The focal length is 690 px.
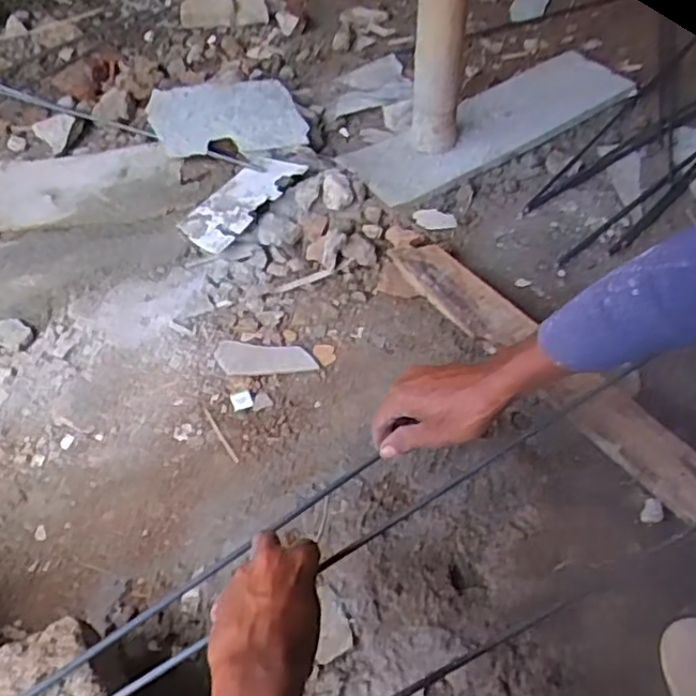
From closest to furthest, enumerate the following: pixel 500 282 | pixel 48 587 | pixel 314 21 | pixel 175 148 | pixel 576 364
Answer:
pixel 576 364, pixel 48 587, pixel 500 282, pixel 175 148, pixel 314 21

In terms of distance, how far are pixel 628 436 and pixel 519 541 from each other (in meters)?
0.159

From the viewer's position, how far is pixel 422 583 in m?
0.699

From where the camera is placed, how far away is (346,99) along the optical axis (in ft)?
3.990

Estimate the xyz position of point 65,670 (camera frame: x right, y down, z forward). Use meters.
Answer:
(-0.219, 0.251, 0.537)

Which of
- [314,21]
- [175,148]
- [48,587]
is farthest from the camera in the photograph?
[314,21]

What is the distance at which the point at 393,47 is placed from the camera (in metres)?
1.304

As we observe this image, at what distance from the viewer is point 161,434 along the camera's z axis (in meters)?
0.793

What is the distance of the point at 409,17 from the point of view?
1419mm

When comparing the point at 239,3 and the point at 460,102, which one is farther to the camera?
the point at 239,3

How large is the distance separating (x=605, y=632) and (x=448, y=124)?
2.448 feet

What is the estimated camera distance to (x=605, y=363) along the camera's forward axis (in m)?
0.538

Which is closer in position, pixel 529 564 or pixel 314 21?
pixel 529 564

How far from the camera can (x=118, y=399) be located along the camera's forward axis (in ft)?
2.686

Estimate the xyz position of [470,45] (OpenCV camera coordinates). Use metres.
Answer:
(0.228, -0.563, 1.285)

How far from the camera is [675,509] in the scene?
2.288 ft

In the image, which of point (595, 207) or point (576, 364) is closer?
point (576, 364)

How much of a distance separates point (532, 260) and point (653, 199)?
23.8cm

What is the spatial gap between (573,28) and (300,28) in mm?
531

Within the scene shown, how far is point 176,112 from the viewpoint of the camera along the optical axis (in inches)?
42.82

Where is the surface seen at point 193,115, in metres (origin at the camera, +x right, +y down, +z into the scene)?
(-0.243, -0.365, 1.083)

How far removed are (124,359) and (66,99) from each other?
22.55 inches

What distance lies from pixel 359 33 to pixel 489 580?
1.049 meters
